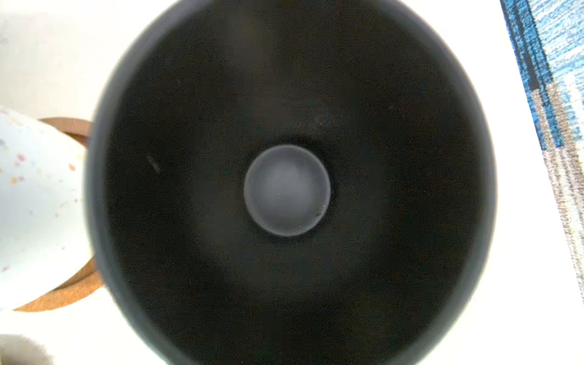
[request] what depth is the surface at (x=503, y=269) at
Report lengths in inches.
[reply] I'd estimate 6.6 inches.
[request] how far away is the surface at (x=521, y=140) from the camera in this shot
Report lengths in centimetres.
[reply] It's roughly 18.9 centimetres from the lens.
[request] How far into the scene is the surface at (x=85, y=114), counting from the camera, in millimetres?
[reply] I'd estimate 142 millimetres.
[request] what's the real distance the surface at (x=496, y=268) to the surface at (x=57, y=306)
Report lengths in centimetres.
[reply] Around 30.7 centimetres.
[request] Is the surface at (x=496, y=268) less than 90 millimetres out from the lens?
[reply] Nope.
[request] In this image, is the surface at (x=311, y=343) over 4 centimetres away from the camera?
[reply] Yep.
